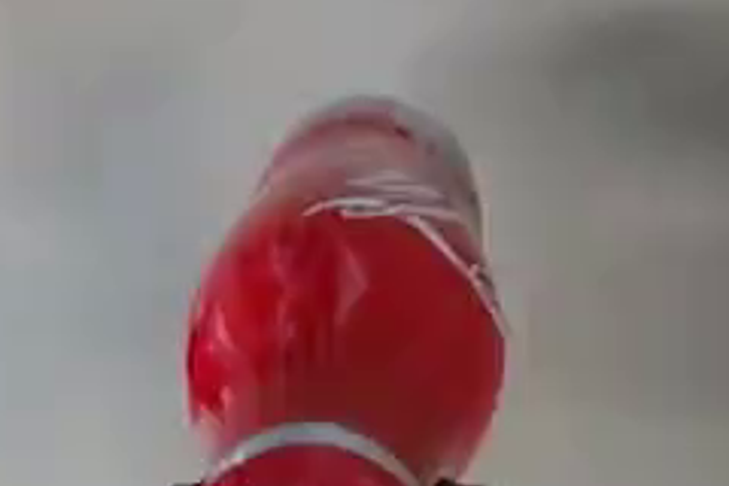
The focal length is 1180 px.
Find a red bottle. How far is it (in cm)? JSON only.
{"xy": [350, 362], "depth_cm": 16.4}
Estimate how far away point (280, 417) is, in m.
0.157
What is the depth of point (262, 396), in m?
0.161
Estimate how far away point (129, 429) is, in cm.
91.8
